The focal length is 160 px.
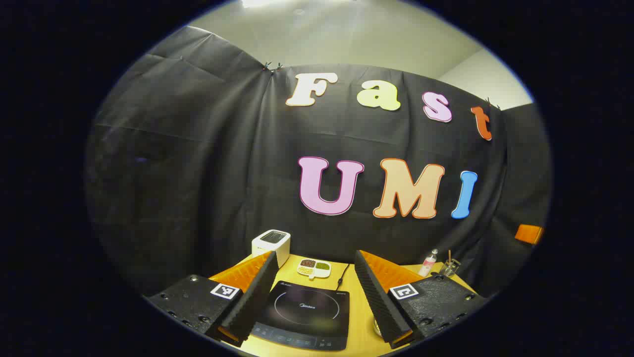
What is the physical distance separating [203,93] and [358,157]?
766 millimetres

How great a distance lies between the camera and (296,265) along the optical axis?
2.138 feet

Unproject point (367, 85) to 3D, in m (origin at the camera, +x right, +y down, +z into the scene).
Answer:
(0.260, -0.584, 0.661)

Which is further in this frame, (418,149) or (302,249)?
(302,249)

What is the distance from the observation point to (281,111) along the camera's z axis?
2.418ft

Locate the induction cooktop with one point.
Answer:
(303, 314)

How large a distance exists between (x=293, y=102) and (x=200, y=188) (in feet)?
2.129

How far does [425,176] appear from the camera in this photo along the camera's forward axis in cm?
60.4

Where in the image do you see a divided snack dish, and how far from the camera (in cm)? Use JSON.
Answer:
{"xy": [314, 268], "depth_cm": 62.8}

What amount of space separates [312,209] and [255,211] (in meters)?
0.295

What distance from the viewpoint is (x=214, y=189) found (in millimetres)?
608

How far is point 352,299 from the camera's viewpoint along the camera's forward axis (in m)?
0.426

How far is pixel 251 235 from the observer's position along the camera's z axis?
747mm

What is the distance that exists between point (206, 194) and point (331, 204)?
1.862ft

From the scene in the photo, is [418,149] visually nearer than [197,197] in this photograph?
No

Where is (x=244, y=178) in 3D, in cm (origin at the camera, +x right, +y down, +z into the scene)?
(-37.8, -2.5, 75.1)

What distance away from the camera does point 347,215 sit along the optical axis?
69.7 cm

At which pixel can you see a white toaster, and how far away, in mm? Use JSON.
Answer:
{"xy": [271, 244], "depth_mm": 568}

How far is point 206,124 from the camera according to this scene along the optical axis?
0.494 m
